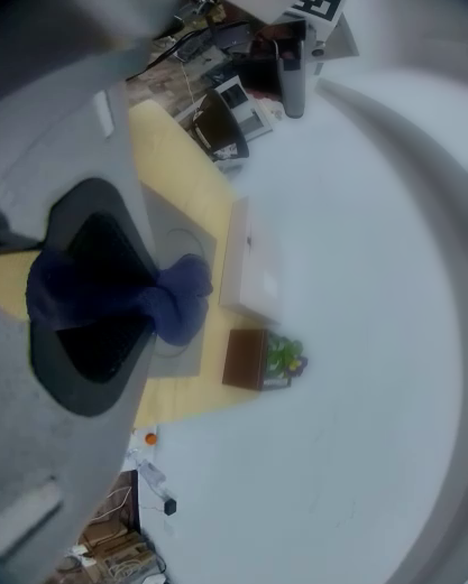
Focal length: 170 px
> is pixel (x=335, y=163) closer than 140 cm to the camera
Yep
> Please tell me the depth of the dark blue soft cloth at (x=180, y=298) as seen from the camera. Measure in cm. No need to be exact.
10
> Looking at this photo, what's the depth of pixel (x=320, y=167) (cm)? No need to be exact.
69
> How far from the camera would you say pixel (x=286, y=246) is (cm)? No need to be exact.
63
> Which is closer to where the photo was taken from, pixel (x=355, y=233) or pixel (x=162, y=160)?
pixel (x=162, y=160)
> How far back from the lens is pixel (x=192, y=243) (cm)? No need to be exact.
26
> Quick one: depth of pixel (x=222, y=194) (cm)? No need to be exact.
44
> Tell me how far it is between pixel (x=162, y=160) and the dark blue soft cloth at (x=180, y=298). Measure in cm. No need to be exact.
34
